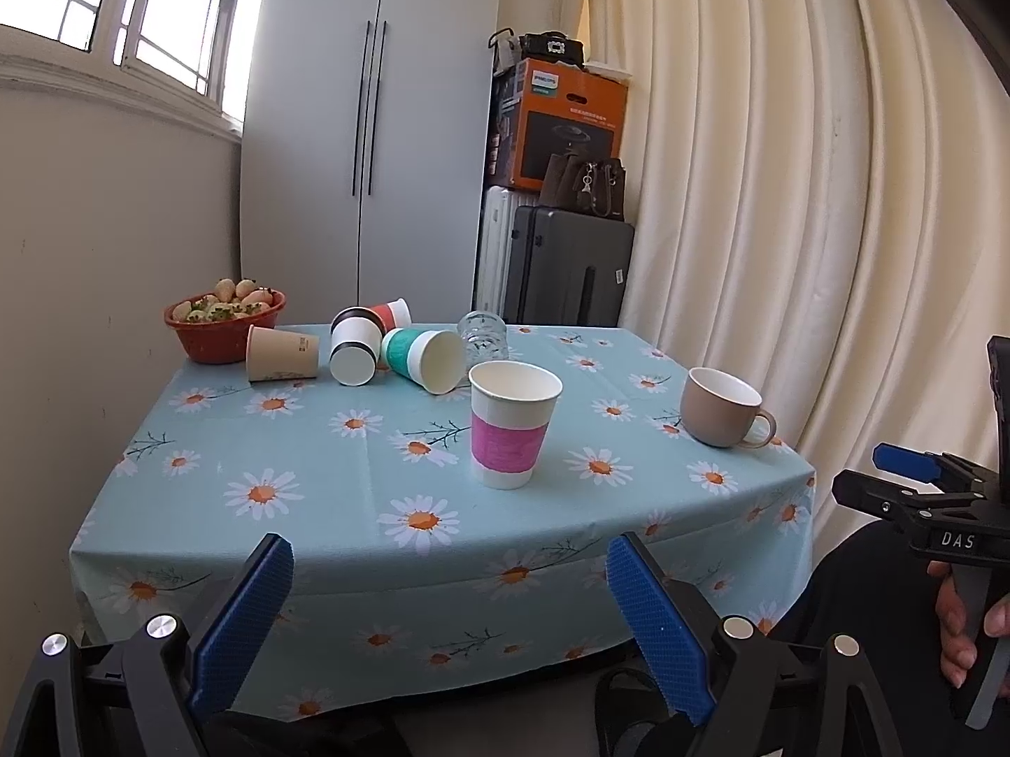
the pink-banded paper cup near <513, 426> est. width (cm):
6
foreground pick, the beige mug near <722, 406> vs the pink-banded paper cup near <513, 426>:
pink-banded paper cup
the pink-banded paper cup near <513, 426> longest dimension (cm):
11
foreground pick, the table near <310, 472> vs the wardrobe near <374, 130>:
table
